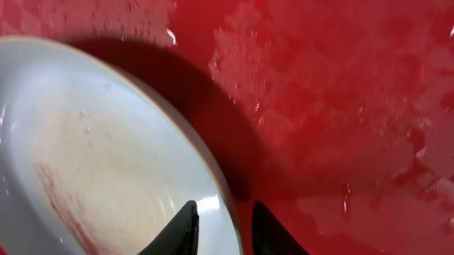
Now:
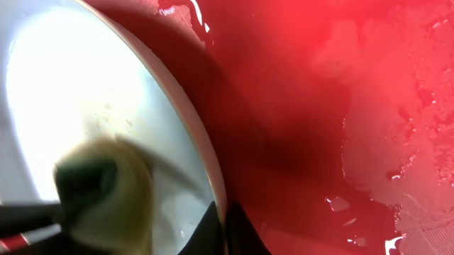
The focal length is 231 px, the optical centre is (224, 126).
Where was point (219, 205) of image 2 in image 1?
on the gripper
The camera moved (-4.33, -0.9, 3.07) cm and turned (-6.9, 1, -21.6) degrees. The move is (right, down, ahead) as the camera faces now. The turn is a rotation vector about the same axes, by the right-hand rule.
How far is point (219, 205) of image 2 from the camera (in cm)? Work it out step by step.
In image 1: it moves with the camera, so can't triangulate
Depth by eye ≈ 8.4 cm
